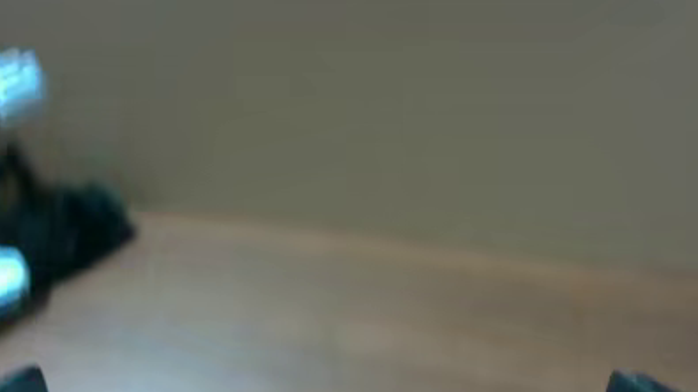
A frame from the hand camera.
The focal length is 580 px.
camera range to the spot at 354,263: 68.9 cm
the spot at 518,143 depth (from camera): 57.5 cm
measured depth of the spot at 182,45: 67.3 cm
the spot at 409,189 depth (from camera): 65.8 cm
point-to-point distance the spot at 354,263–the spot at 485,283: 15.6 cm
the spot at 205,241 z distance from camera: 78.4 cm
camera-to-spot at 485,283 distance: 62.1 cm
